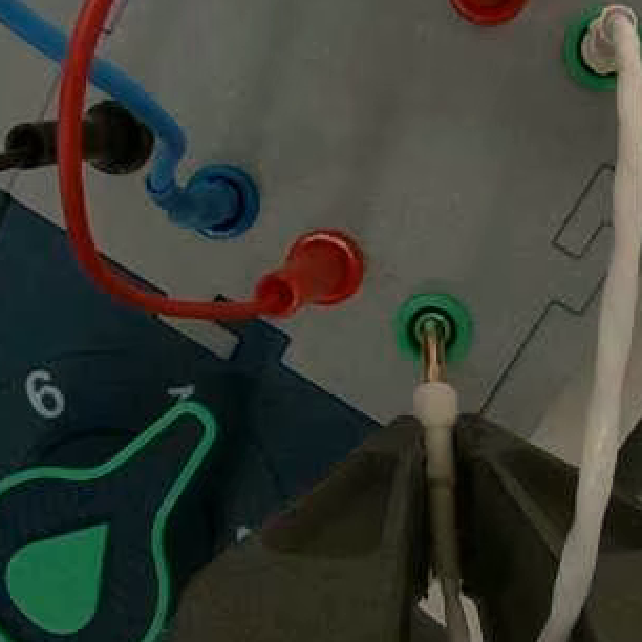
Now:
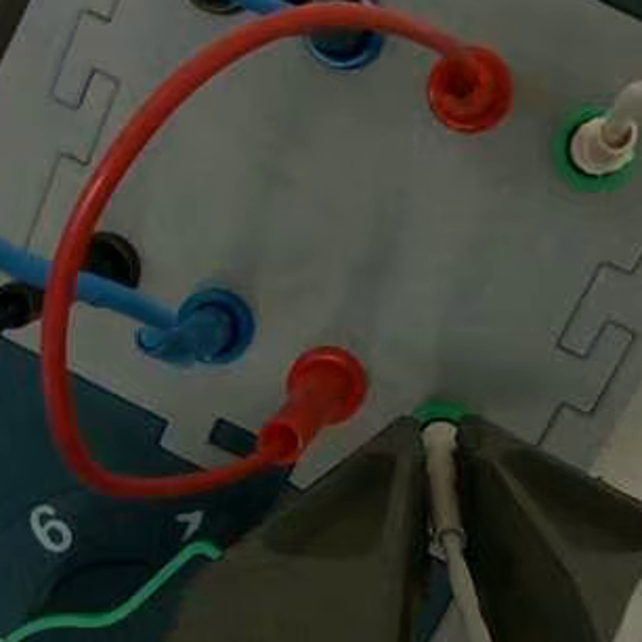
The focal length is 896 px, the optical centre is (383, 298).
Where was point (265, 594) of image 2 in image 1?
on the gripper
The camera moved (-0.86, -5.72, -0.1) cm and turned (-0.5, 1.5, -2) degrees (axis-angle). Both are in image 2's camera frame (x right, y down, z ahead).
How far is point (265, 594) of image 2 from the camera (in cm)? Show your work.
Match in image 1: it moves with the camera, so can't triangulate
Depth ≈ 7.9 cm
